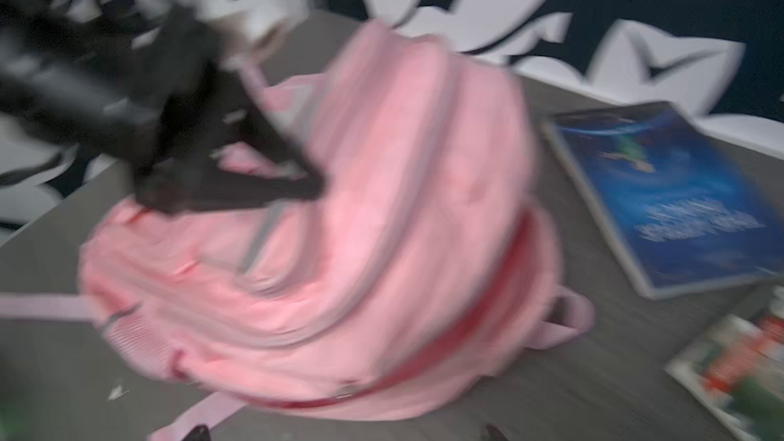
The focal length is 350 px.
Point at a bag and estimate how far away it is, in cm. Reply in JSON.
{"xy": [346, 305], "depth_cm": 20.3}
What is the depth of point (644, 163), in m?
0.362
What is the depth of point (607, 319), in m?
0.303
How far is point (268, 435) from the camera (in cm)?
30.4
